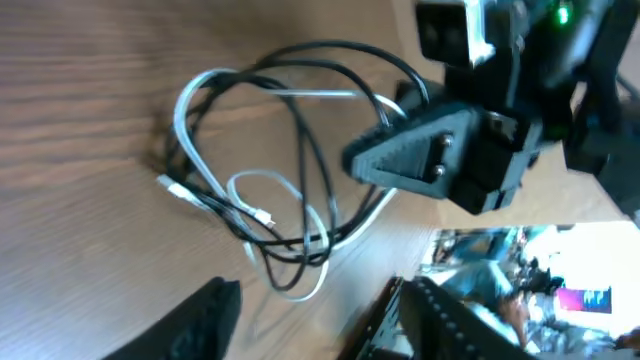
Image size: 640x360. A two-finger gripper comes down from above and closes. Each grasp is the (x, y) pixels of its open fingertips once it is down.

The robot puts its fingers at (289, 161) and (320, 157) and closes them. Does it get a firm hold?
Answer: Yes

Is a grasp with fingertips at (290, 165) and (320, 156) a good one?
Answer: Yes

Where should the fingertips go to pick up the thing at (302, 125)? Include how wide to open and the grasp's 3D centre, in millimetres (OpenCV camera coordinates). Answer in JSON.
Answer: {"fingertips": [[285, 163], [322, 152]], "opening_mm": 90, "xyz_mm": [-25, -33, 470]}

